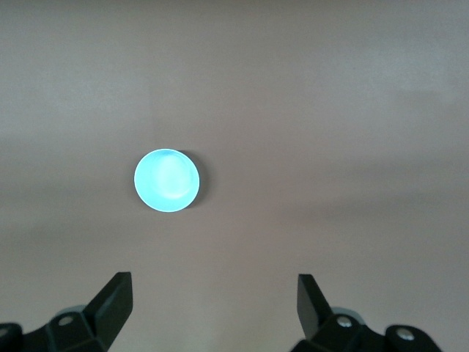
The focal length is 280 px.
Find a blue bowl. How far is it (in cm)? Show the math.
Location: (167, 180)
Edge pixels: (134, 180), (199, 180)
Apparent size = 199 - 134 = 65 px
Real size ≈ 12.2 cm
Distance from the camera = focal length * real size / apparent size = 280 * 12.2 / 65 = 52.6 cm
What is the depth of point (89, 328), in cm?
10.7
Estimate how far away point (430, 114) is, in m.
0.532
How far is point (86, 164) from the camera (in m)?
0.559
